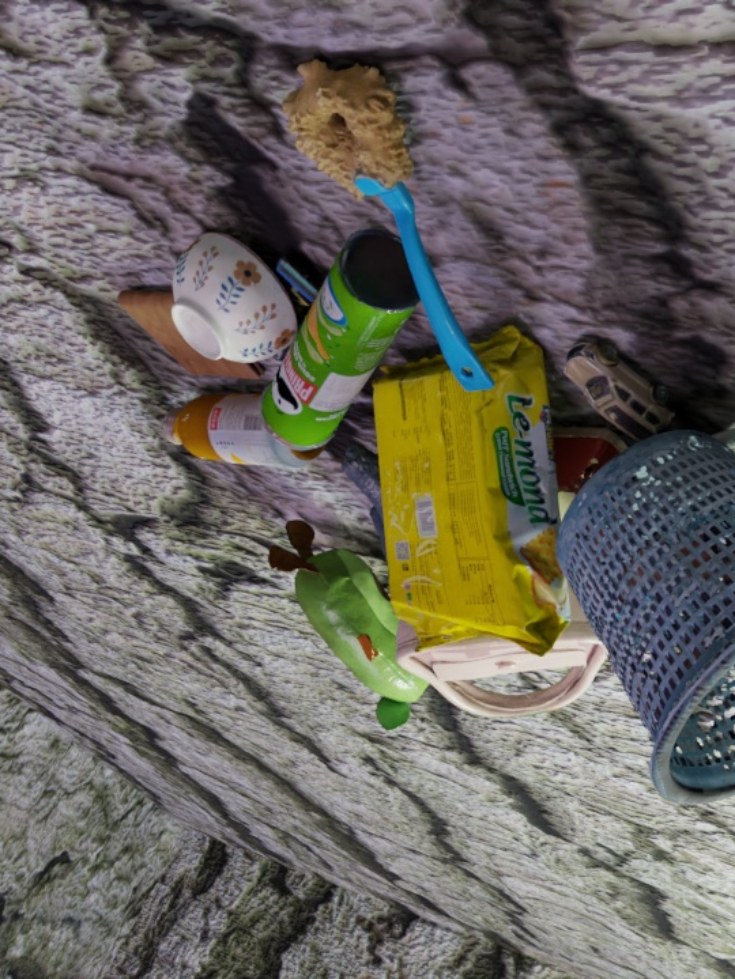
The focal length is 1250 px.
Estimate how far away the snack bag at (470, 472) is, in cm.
97.5
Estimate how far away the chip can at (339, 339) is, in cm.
98.5
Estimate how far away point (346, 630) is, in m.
1.307
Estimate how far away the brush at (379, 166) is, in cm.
83.7
